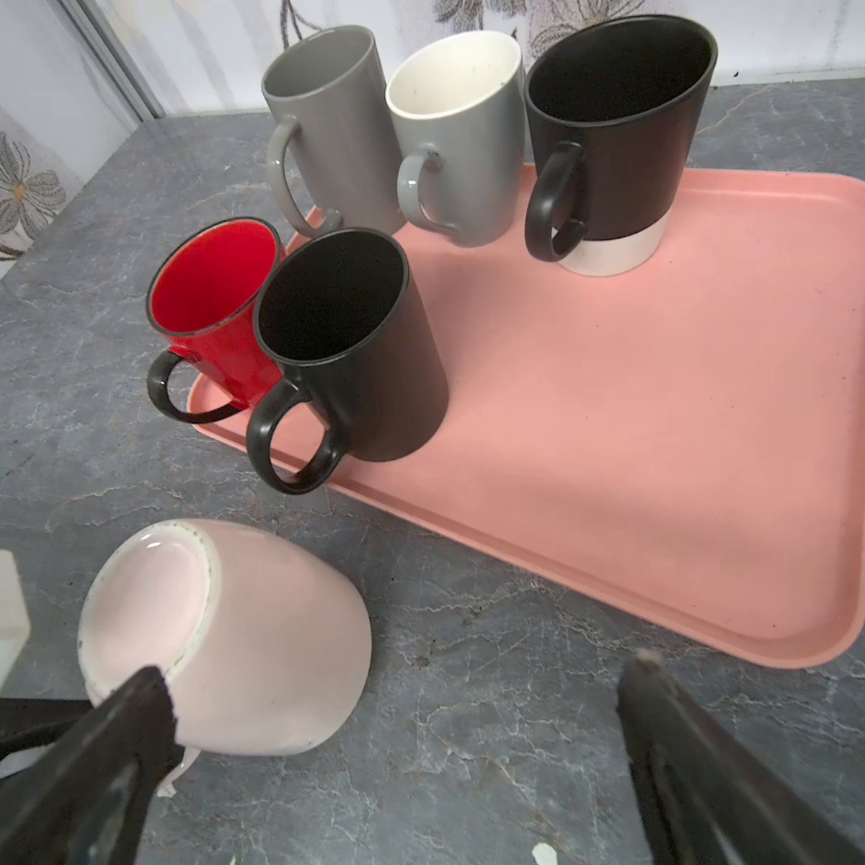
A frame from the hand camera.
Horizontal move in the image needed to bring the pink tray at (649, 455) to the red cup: left.
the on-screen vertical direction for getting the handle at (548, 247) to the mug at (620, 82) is up
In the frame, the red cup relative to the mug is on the left.
